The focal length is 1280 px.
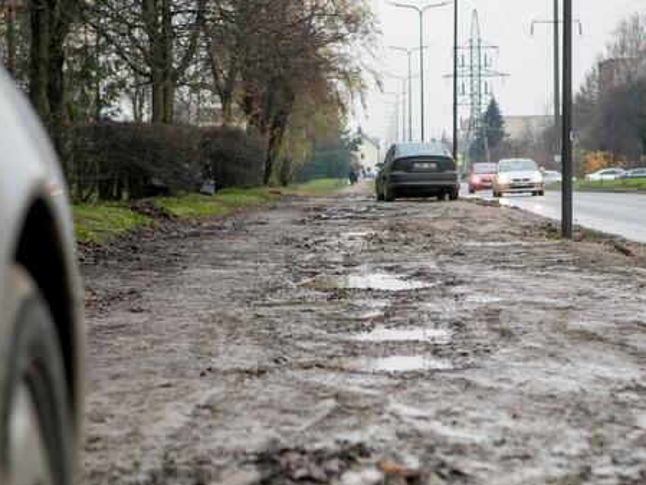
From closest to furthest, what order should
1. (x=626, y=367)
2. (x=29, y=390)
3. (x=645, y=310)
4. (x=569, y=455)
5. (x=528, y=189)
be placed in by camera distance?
(x=29, y=390) → (x=569, y=455) → (x=626, y=367) → (x=645, y=310) → (x=528, y=189)

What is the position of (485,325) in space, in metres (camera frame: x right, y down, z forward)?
(1.11, 0.57, 8.78)

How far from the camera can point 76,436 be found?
267 cm

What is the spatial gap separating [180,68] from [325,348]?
70.0ft

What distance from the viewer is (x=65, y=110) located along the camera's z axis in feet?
77.3

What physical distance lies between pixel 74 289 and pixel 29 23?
22.1 metres

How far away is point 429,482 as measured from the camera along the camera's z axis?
14.5 ft

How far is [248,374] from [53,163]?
4.14 m

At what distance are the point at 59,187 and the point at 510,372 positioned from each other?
4.46m

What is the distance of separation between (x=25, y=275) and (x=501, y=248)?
595 inches

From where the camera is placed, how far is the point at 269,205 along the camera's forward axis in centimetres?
3735

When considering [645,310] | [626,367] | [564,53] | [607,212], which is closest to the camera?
[626,367]

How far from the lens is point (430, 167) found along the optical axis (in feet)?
123

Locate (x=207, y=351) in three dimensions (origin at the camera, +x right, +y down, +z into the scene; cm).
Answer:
(-69, 66, 772)

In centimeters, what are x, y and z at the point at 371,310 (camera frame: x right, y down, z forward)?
(38, 52, 992)

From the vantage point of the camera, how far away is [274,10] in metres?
21.0

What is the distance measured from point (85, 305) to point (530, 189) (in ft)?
131

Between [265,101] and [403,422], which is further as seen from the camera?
[265,101]

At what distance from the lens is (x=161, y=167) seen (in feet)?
95.6

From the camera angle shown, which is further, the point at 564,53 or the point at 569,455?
the point at 564,53

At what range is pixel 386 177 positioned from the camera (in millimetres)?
38131

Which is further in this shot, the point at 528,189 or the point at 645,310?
the point at 528,189

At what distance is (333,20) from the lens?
38232mm
